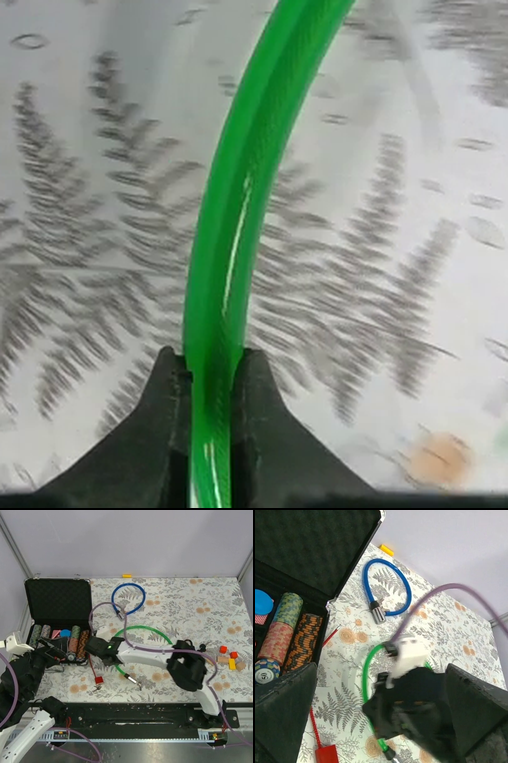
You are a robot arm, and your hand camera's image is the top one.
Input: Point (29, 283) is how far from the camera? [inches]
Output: 6.9 in.
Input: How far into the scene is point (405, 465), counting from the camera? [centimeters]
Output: 20.7 cm.
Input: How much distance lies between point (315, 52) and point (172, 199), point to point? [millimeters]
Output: 55 mm.
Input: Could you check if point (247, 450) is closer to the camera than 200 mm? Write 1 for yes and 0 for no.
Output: 1
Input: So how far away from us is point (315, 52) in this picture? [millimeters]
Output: 138 mm.
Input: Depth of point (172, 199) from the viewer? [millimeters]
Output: 175 mm.
